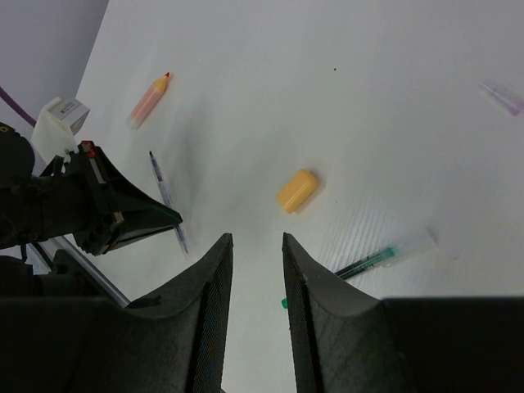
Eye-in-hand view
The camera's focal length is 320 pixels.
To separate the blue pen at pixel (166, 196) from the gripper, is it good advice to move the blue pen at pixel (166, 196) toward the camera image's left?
yes
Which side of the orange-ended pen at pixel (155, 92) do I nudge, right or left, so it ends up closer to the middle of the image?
left
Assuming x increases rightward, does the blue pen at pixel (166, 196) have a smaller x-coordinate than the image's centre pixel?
yes
